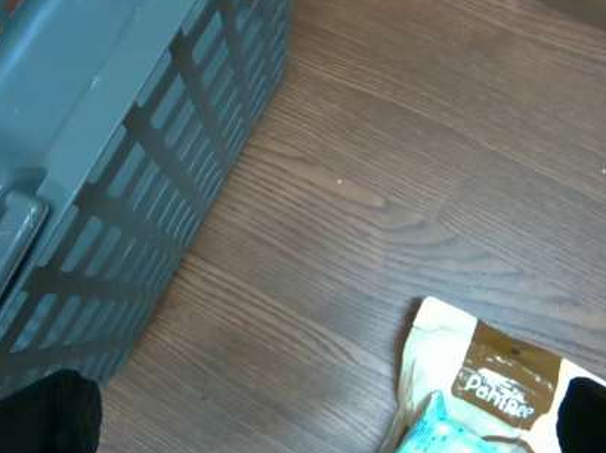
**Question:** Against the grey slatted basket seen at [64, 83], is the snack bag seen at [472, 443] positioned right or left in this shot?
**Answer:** Right.

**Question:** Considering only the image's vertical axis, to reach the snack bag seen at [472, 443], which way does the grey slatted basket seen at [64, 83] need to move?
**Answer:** Down.

